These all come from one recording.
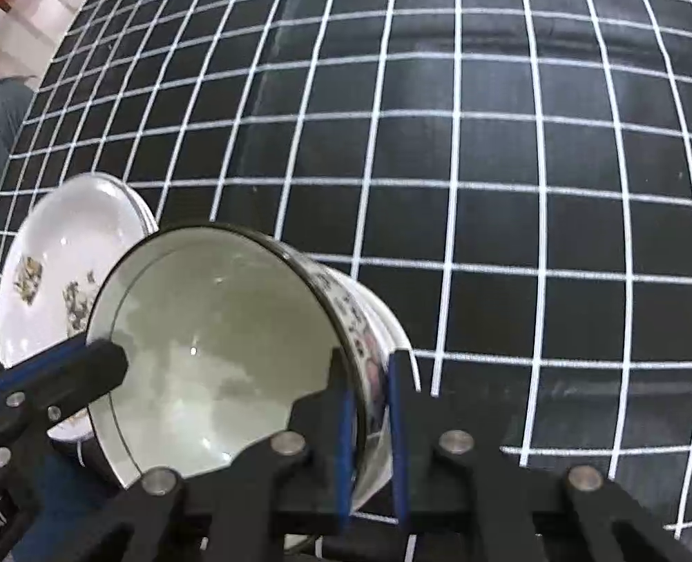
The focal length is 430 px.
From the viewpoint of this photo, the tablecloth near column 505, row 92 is 24 cm away.
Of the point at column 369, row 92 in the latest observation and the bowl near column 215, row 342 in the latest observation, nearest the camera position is the bowl near column 215, row 342 in the latest observation.
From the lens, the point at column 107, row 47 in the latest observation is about 38 cm away.
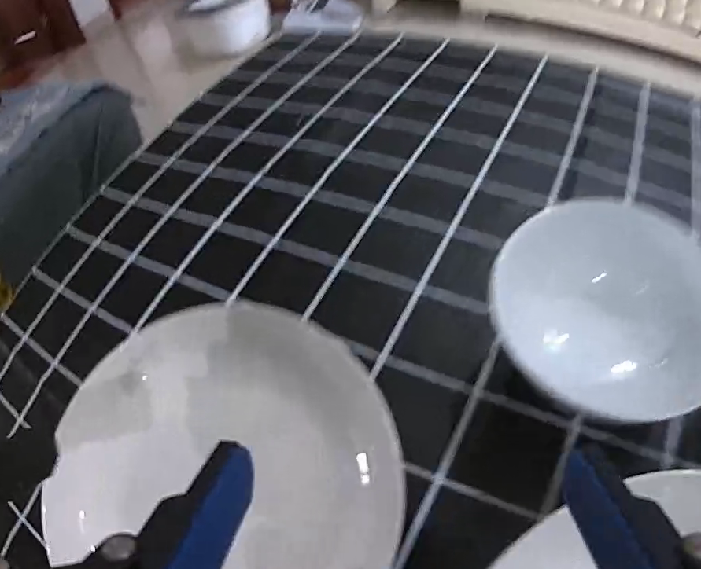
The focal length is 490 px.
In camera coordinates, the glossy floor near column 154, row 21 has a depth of 217 cm.
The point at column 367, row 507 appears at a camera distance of 18 cm.
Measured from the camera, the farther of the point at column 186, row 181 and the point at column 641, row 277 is the point at column 186, row 181.
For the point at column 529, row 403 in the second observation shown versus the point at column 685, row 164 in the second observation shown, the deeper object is the point at column 685, row 164 in the second observation shown.
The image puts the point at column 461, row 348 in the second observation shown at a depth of 25 cm.
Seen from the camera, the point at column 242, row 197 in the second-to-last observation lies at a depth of 28 cm.
